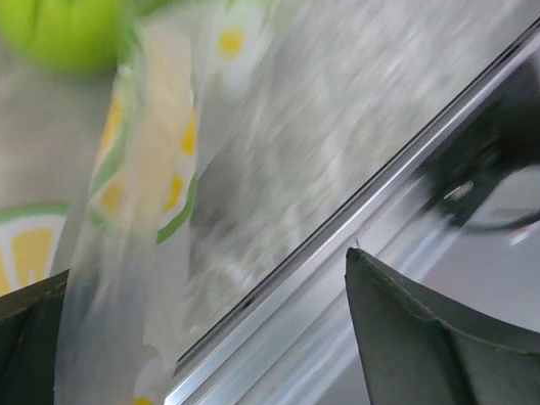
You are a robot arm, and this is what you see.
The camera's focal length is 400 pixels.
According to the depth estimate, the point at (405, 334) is 9.1 centimeters from the camera.
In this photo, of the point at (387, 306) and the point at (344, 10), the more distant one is the point at (344, 10).
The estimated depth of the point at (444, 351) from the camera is 7.3 centimeters.
